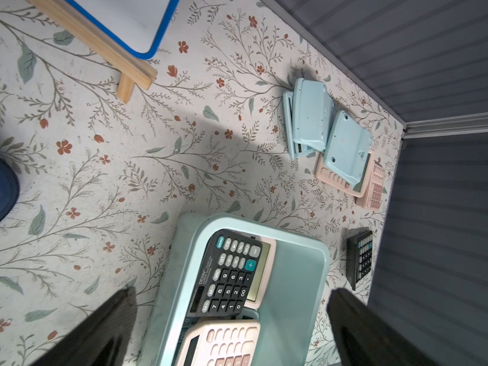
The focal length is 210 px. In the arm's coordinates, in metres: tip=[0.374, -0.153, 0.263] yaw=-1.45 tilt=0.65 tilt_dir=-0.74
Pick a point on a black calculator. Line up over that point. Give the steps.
Black calculator: pixel (228, 272)
Where the gripper would land: (147, 209)
Gap right in the image ≈ 0.100 m
Gap up in the image ≈ -0.088 m
Image right, in the arm's axes = (cos(yaw), sin(yaw)) = (cos(-1.45), sin(-1.45)) = (0.121, -0.993)
Image up, in the arm's axes = (-sin(yaw), cos(yaw)) = (0.993, 0.121)
Move = gap right × image right + gap up × image up = 0.100 × (0.121, -0.993) + (-0.088) × (0.993, 0.121) = (-0.075, -0.110) m
New position = tip + move = (0.374, -0.153) + (-0.075, -0.110) = (0.299, -0.263) m
Distance to move = √((-0.075)² + (-0.110)²) = 0.133 m
Lined up before moving (within 0.02 m)? 0.133 ≥ 0.02, so no
